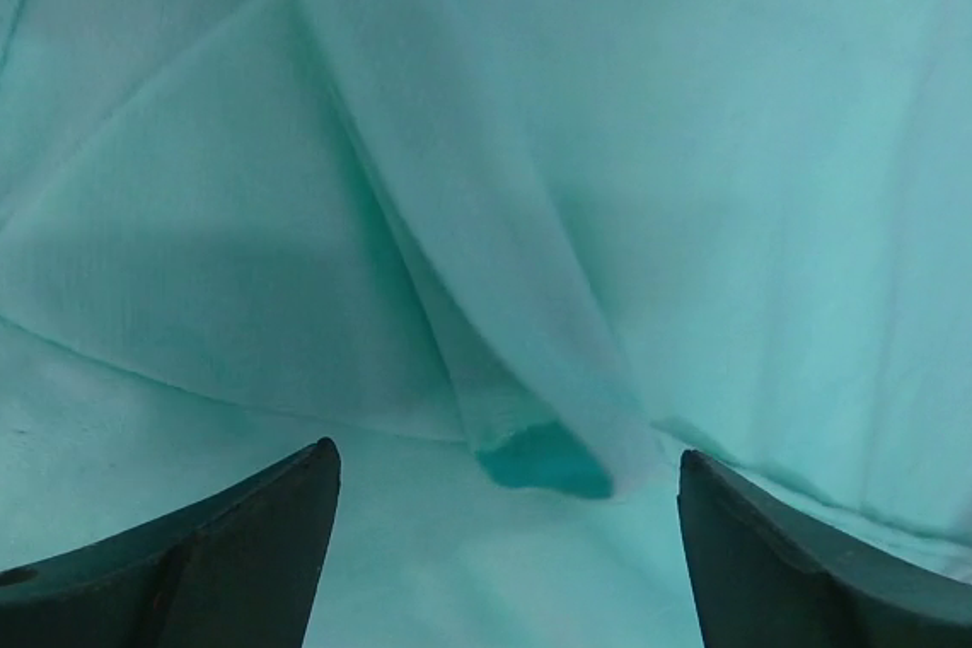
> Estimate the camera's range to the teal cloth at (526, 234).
About 181 millimeters.
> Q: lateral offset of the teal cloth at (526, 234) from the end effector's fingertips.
Right by 3 millimeters.
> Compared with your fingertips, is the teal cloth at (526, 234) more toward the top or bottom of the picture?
Top.
